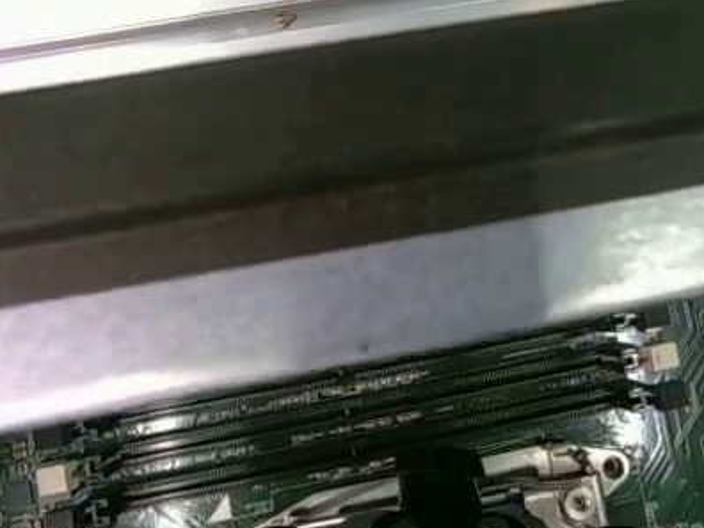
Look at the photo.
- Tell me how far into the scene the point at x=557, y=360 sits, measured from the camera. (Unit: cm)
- The point at x=557, y=360 is at a depth of 19.0 centimeters.
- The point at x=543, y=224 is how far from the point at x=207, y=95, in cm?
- The point at x=207, y=95 and the point at x=543, y=224 are 2.1 centimeters apart.
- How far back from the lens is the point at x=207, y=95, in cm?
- The point at x=207, y=95 is at a depth of 4.0 centimeters.
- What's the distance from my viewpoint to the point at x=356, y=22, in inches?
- The point at x=356, y=22 has a depth from the camera of 8.9 inches.
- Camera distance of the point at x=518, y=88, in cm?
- Measured from the camera, the point at x=518, y=88 is 4.1 centimeters away.
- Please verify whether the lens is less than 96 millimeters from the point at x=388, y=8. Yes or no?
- No
